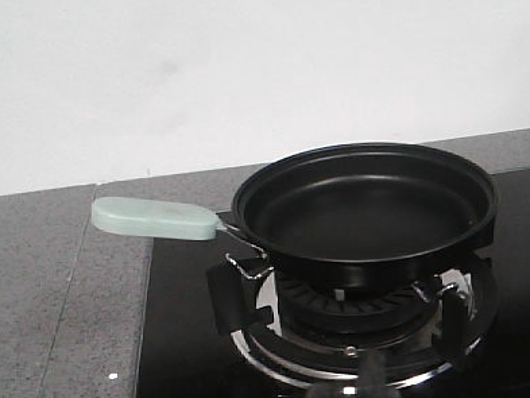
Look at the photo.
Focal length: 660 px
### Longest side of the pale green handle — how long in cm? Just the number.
6.6

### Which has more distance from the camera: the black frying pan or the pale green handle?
black frying pan

